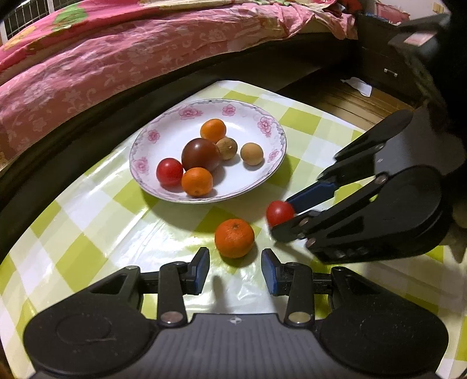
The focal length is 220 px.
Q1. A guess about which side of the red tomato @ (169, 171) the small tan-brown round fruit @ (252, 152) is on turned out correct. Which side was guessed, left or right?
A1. right

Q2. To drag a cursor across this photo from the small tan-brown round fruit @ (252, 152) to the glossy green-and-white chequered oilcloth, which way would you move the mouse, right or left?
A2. left

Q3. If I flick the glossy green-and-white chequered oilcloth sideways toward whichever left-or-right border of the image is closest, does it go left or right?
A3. left

